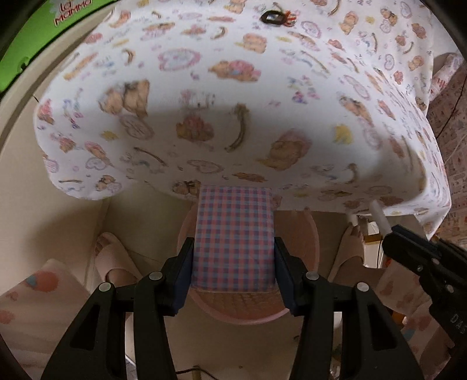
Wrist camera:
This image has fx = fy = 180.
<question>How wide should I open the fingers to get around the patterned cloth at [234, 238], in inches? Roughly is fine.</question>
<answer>Roughly 2 in</answer>
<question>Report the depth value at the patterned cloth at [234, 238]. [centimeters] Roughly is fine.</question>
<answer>Roughly 11 cm</answer>
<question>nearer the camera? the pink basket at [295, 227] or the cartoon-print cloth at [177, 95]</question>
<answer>The cartoon-print cloth</answer>
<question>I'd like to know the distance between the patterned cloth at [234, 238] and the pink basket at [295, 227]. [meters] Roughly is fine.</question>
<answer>Roughly 0.26 m</answer>
